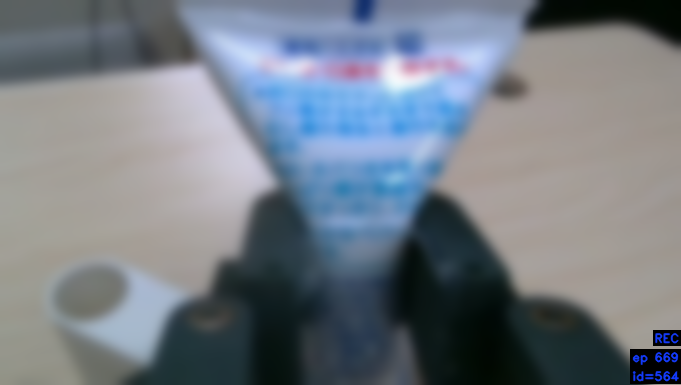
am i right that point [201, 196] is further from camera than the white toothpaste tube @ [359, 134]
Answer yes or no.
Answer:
yes
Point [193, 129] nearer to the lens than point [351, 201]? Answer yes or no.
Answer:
no
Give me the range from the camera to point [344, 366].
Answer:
~8.8 cm
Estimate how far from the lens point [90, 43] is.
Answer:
~129.8 cm
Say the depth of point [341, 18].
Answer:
~8.7 cm
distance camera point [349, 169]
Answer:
~8.5 cm
